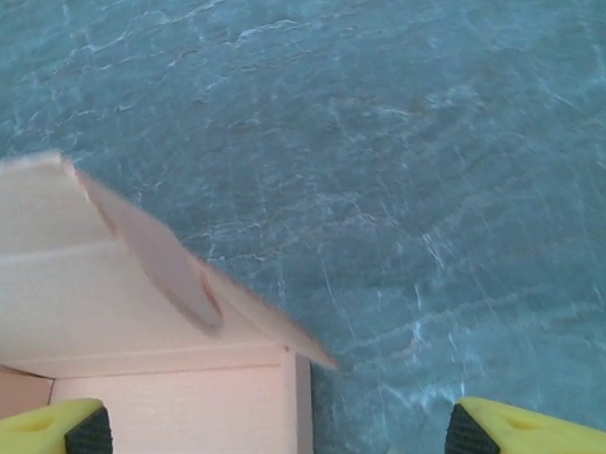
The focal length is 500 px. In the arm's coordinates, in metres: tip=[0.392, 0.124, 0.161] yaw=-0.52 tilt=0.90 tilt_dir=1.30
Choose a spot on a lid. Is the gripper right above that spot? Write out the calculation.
Lid: pixel (4, 277)
Where the gripper would land: (375, 436)
Gap right in the image: about -0.084 m
Gap up in the image: about 0.040 m
Image right, in the arm's axes = (cos(yaw), sin(yaw)) = (cos(-0.52), sin(-0.52)) = (0.868, -0.497)
Image up, in the arm's axes = (-sin(yaw), cos(yaw)) = (0.497, 0.868)
Move = gap right * image right + gap up * image up = -0.084 * (0.868, -0.497) + 0.040 * (0.497, 0.868) = (-0.053, 0.076) m
Goal = tip + move = (0.392, 0.124) + (-0.053, 0.076) = (0.339, 0.200) m
Distance to move = sqrt((-0.053)^2 + 0.076^2) = 0.093 m
Lined up (within 0.02 m)? 0.093 >= 0.02, so no
